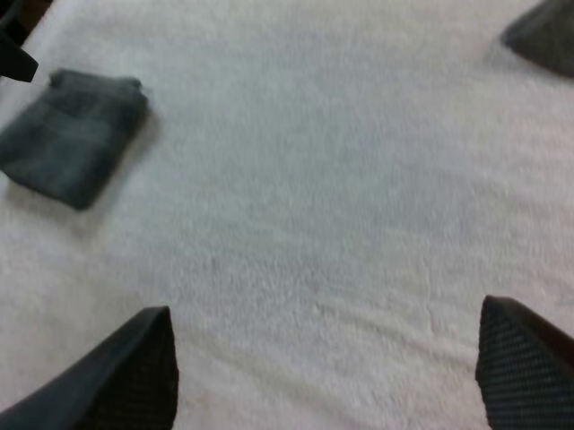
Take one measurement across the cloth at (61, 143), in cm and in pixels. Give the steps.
Physical size: about 14.2 cm
Edges: (36, 189), (99, 77)
Size in pixels = sqrt((99 - 36)^2 + (189 - 77)^2) = 129 px
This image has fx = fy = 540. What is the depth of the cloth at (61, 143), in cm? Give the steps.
Depth = focal length * physical size / size in pixels = 540 * 14.2 / 129 = 59.4 cm
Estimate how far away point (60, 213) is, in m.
0.583
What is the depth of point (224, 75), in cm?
60.6
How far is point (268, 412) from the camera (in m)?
0.438
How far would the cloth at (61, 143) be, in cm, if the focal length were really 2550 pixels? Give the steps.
Depth = focal length * physical size / size in pixels = 2550 * 14.2 / 129 = 280.7 cm
